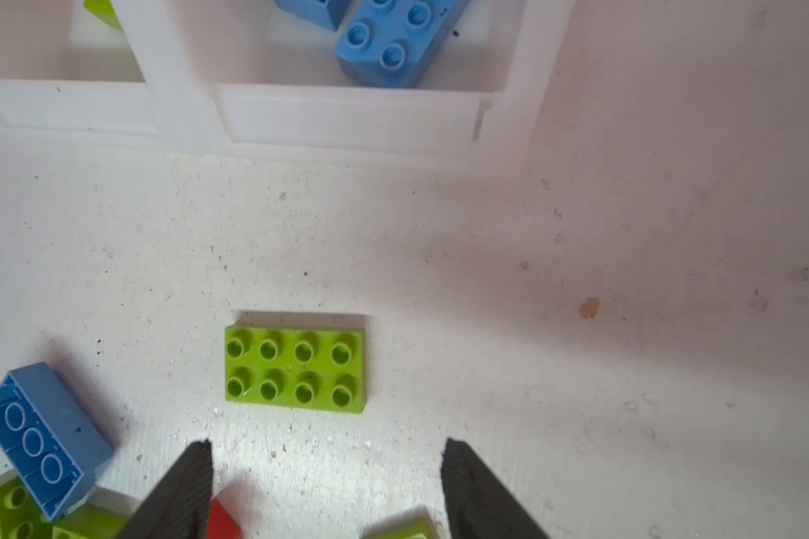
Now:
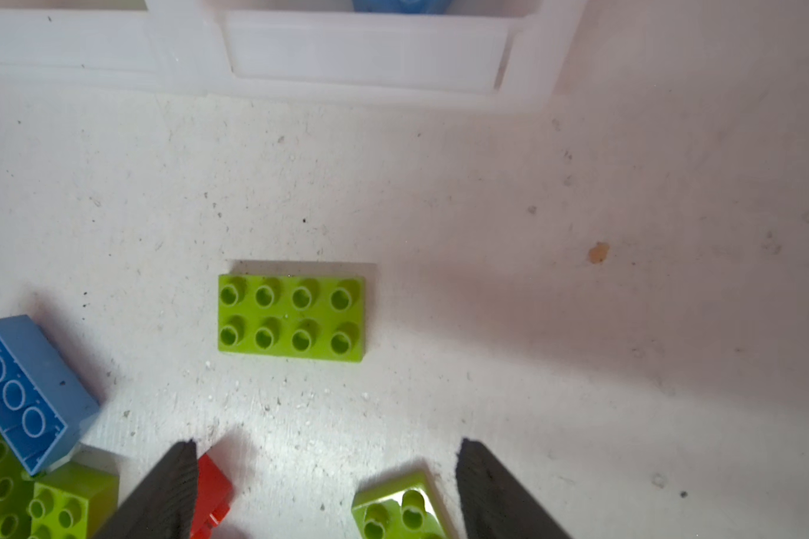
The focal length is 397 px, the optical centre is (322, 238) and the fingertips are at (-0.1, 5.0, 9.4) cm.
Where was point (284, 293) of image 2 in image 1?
[287, 346]
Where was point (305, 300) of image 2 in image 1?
[307, 353]
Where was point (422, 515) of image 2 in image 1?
out of view
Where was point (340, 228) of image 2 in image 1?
[340, 281]
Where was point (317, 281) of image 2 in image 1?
[318, 335]
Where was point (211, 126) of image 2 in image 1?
[216, 182]
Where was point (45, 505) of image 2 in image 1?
out of view
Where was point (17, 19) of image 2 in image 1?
[29, 89]
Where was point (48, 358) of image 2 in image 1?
[65, 405]
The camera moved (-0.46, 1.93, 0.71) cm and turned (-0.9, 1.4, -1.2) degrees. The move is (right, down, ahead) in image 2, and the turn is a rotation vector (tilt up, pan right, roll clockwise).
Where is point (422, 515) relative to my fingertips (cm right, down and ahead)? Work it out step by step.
Match in image 1: out of view, so can't triangulate
Estimated depth ≈ 14.8 cm
Right of the camera ≈ 3.8 cm
Down from the camera ≈ 9.7 cm
From the fingertips = (right, down, depth) − fingertips = (3.8, 9.7, 14.8) − (-0.1, 5.0, 9.4) = (3.9, 4.7, 5.4) cm
Between the fingers? no
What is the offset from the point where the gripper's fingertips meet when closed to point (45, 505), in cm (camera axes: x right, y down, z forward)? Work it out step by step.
Match in image 1: out of view, so can't triangulate
Estimated depth ≈ 18.1 cm
Right of the camera ≈ -12.6 cm
Down from the camera ≈ 11.5 cm
From the fingertips = (right, down, depth) − fingertips = (-12.6, 11.5, 18.1) − (-0.1, 5.0, 9.4) = (-12.5, 6.5, 8.7) cm
Between the fingers? no
